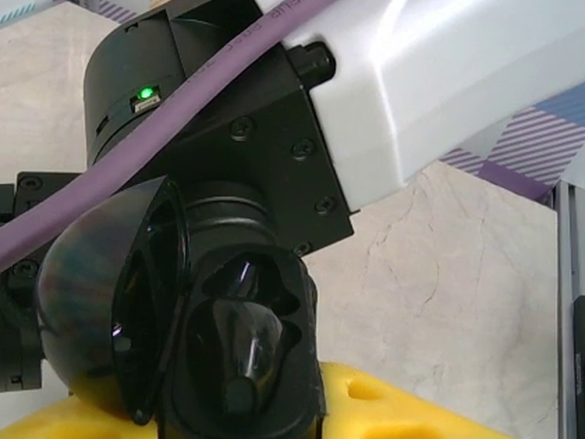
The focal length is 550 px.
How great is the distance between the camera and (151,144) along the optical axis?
116mm

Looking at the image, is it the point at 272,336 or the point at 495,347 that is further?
the point at 495,347

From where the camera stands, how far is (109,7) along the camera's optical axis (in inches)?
31.96

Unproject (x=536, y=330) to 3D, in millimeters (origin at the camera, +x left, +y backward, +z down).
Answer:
(-217, -514, 99)

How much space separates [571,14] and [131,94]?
0.113 meters

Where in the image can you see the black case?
[236, 414]

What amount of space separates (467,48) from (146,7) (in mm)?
759

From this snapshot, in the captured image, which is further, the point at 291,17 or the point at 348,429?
the point at 291,17

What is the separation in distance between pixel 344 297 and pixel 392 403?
16.03 inches

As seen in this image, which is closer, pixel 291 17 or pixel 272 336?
pixel 272 336

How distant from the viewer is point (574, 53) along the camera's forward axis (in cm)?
15.0

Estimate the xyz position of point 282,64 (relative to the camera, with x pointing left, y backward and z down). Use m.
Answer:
(0.003, -0.126, -0.036)

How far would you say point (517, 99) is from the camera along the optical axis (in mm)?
154

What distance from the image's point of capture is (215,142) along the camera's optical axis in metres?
0.124

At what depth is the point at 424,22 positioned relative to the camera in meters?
0.127

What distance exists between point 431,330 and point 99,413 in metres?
0.439

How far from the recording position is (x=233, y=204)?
128mm

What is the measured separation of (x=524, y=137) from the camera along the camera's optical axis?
0.710m
